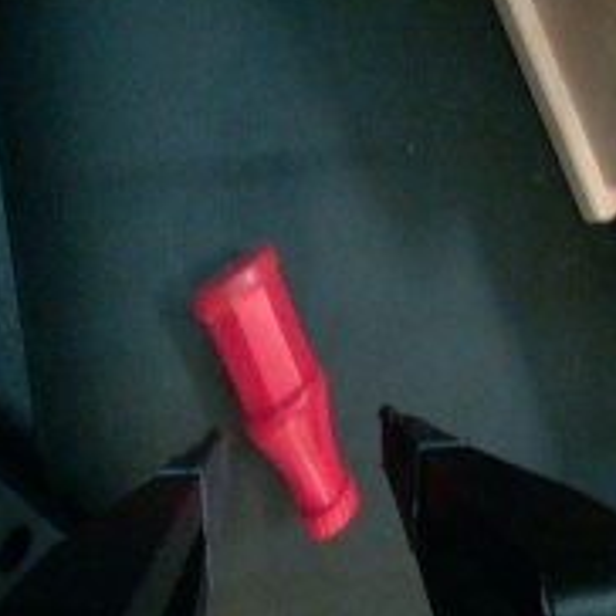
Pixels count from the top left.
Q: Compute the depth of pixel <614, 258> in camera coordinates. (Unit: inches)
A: 8.6
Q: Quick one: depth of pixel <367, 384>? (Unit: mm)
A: 206
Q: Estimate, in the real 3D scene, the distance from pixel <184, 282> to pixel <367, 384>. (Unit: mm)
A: 75
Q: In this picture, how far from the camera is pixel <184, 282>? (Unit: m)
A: 0.193
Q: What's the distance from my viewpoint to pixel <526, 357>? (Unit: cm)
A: 21.6
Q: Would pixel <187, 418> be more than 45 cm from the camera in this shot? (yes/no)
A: No
